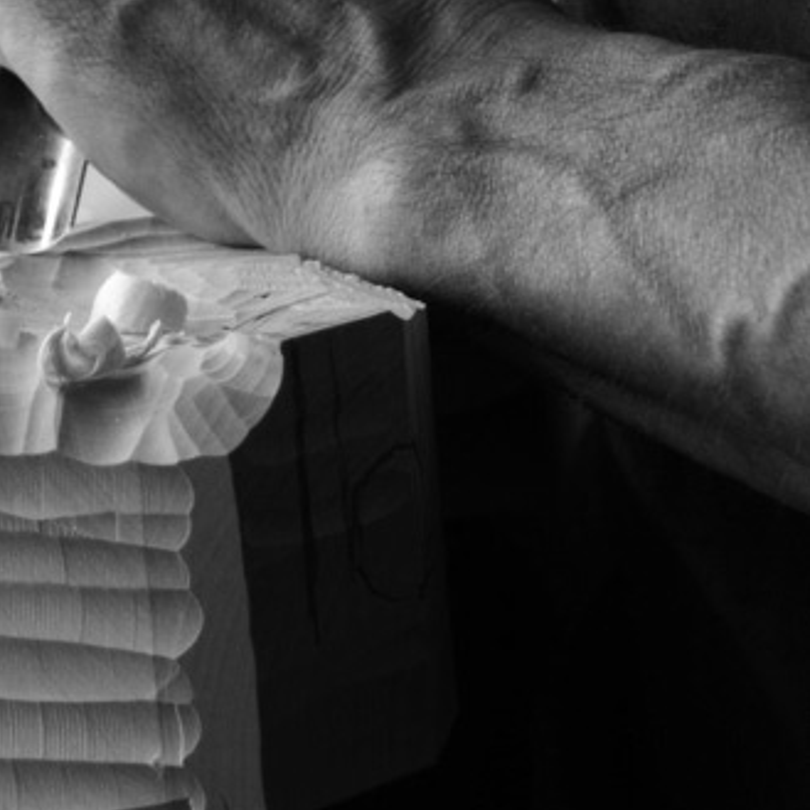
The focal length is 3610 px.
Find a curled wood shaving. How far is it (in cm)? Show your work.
Position in the image: (114, 333)
Edge pixels: (43, 375), (183, 294)
Size in pixels = √((183 − 43)² + (375 − 294)²) = 162 px
Actual size ≈ 2.4 cm
Depth = focal length × actual size / size in pixels = 3610 × 2.4 / 162 = 53.5 cm
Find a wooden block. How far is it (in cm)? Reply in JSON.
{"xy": [114, 537], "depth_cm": 52.7}
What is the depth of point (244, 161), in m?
0.588
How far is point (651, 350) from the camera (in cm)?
54.7
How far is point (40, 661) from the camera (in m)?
0.535
